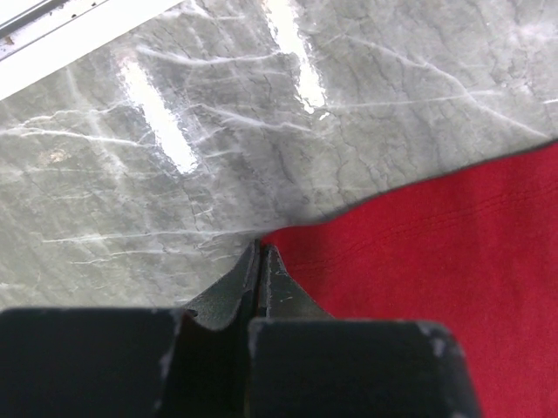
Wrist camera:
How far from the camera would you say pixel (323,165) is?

142 mm

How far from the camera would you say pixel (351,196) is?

147 mm

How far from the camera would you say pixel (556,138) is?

143 mm

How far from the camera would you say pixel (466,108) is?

137 mm

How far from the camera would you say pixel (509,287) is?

164 mm

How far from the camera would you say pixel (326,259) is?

152 mm

